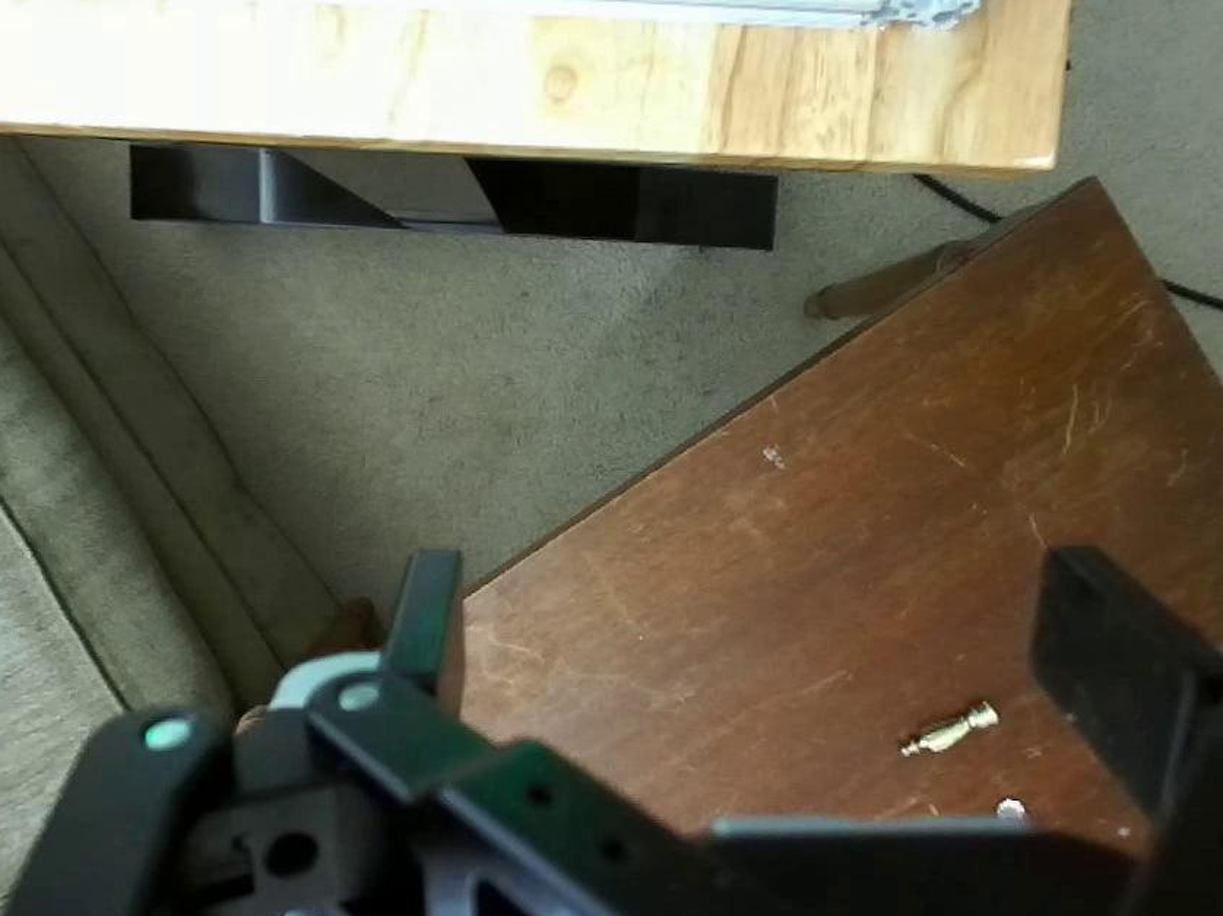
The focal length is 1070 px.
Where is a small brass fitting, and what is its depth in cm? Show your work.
Pixel: (946, 732)
Edges: (904, 755), (994, 710)
Size in pixels = sqrt((994 - 904)^2 + (755 - 710)^2) = 101 px
Real size ≈ 5.7 cm
Distance from the camera = focal length * real size / size in pixels = 1070 * 5.7 / 101 = 60.4 cm
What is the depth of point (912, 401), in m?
0.595
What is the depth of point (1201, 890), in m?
0.078
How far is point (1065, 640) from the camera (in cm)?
15.2
